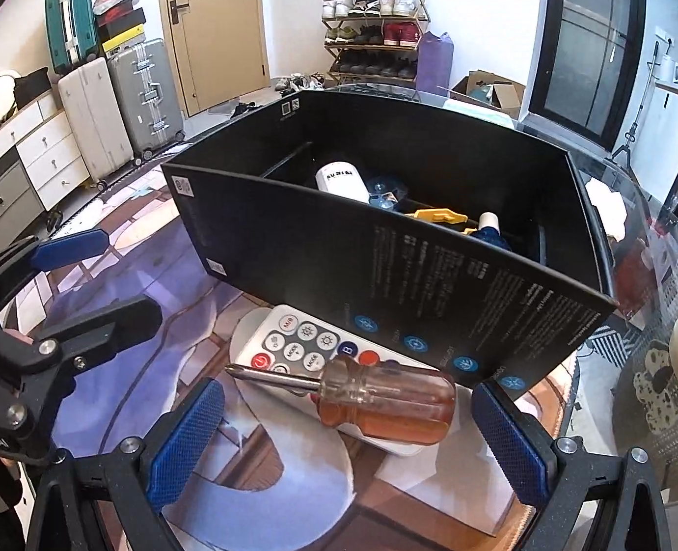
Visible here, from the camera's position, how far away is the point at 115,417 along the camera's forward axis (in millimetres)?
106

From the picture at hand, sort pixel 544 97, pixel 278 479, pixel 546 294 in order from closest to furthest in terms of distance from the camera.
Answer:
pixel 546 294 → pixel 278 479 → pixel 544 97

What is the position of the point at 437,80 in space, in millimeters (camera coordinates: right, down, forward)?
(564, -1159, 1435)

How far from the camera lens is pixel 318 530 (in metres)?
0.080

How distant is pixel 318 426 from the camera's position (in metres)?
0.109

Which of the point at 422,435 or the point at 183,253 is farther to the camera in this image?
the point at 183,253

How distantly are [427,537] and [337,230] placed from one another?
0.114m

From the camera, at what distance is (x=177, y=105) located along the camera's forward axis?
4.677 feet

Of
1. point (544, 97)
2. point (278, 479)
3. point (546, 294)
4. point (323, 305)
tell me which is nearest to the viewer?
point (546, 294)

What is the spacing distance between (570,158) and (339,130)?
0.144m

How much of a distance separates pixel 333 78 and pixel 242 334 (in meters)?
2.238

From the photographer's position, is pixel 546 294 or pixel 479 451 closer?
pixel 546 294

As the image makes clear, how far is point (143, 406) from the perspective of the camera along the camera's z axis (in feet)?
0.365

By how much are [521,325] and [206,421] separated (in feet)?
0.352

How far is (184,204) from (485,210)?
0.172 m

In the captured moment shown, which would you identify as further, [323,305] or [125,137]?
[125,137]

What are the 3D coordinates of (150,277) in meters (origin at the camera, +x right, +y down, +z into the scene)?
(-0.122, -0.001, 0.167)

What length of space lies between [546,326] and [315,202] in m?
0.077

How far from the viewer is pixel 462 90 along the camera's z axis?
4.464 ft

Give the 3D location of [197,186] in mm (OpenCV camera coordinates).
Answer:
(-57, -36, 108)

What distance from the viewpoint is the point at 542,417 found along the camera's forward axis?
10.2 centimetres

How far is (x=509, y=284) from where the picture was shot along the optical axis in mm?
70

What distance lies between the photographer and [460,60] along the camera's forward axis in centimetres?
141.3
